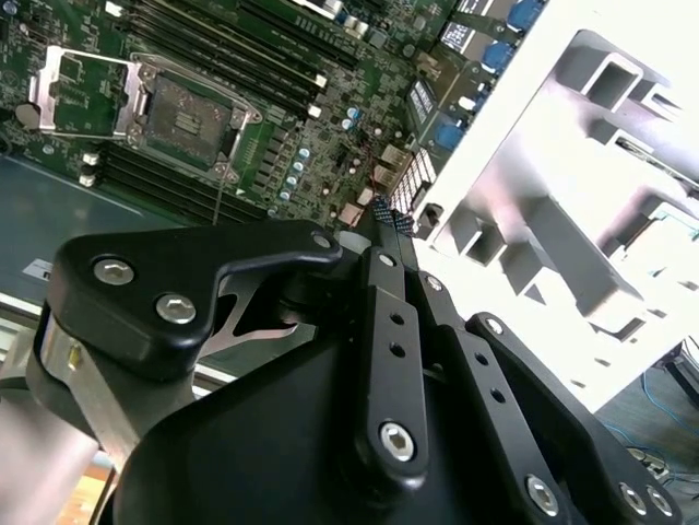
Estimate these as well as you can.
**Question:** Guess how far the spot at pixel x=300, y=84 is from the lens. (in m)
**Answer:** 0.319 m

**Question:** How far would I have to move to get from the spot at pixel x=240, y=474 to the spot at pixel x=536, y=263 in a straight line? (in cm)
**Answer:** 37.0 cm

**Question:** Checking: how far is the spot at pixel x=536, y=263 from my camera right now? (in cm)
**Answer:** 37.8 cm

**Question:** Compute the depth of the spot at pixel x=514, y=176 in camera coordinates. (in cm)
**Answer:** 36.9 cm

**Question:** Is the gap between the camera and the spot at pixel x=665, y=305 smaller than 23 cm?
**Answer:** No

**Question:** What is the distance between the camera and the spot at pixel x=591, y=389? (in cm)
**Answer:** 50.8 cm

